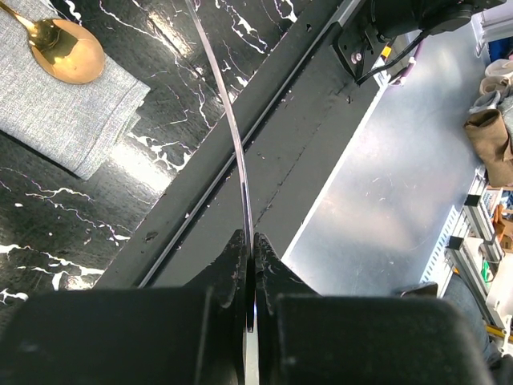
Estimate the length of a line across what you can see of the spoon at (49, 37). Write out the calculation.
True span ≈ 3.2 cm
Edge pixels: (38, 61), (59, 19)
Span in the image = √((59 - 38)² + (61 - 19)²) = 47 px
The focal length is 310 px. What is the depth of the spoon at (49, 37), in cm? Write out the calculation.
Depth = focal length · true span / span in the image = 310 · 3.2 / 47 = 21.1 cm
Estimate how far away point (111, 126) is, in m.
0.22
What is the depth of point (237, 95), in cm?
32.1
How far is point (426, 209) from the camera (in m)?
0.58
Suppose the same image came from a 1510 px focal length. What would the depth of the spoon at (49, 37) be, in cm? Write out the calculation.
Depth = focal length · true span / span in the image = 1510 · 3.2 / 47 = 102.8 cm
